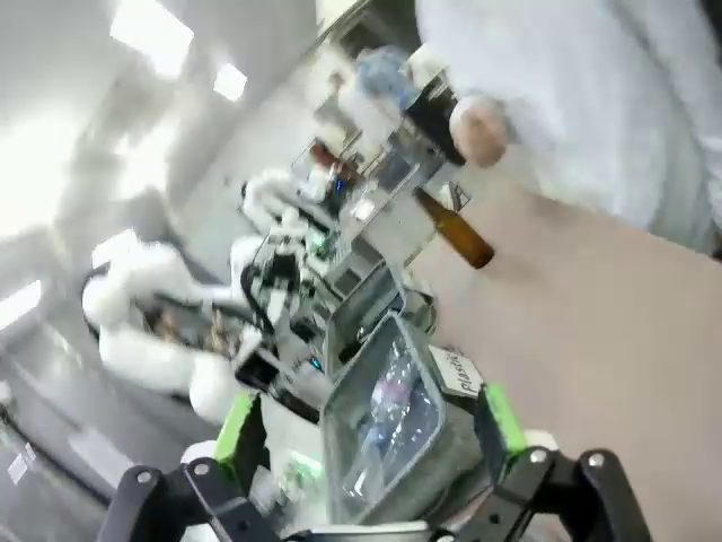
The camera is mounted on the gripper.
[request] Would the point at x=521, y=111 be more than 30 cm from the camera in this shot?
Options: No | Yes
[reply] Yes
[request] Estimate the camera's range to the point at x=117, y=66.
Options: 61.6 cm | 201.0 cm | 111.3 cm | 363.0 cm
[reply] 201.0 cm
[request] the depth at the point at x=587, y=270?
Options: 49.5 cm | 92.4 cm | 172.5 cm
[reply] 49.5 cm
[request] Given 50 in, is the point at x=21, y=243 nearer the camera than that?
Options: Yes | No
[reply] No
